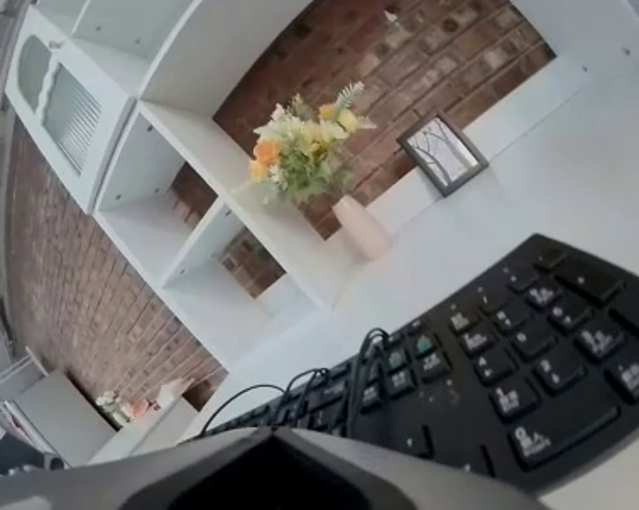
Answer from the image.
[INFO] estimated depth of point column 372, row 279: 0.398 m
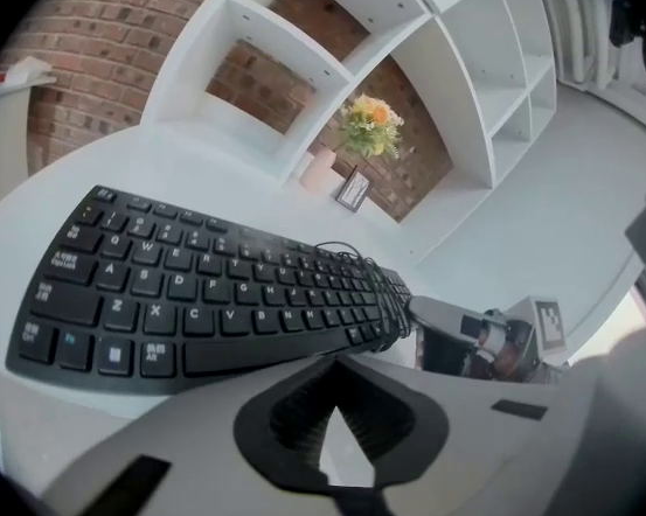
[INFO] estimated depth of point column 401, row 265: 0.588 m
